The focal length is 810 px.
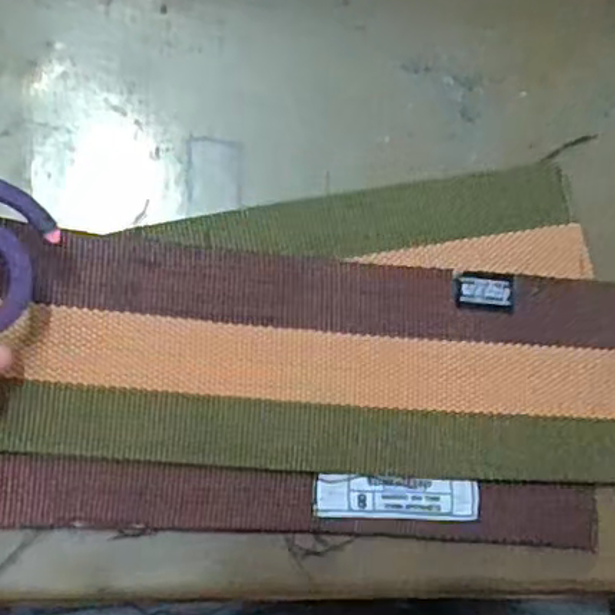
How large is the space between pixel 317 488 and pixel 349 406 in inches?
1.26

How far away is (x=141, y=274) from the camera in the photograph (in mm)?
291

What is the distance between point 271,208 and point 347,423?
0.086 meters

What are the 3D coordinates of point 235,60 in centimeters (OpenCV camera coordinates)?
(-2.7, -9.2, 31.8)

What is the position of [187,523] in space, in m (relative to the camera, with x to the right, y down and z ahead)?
(-0.043, 0.077, 0.281)

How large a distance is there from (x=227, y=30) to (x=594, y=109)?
0.149m

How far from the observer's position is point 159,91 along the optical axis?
0.311m

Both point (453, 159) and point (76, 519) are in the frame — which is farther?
point (453, 159)

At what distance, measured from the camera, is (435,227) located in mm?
317

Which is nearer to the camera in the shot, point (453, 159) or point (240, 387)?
point (240, 387)

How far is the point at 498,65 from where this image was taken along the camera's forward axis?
0.335m

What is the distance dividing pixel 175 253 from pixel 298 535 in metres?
0.112

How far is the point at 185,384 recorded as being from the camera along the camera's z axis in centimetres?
28.7

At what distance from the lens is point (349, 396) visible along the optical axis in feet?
0.957

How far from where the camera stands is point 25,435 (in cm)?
27.2

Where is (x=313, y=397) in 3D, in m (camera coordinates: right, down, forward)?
(0.002, 0.033, 0.291)

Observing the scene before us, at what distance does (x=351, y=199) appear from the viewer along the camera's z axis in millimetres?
316

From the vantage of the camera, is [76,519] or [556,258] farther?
[556,258]

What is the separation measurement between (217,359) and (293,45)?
0.126m

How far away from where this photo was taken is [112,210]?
0.297 meters

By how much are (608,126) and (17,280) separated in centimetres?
23.7
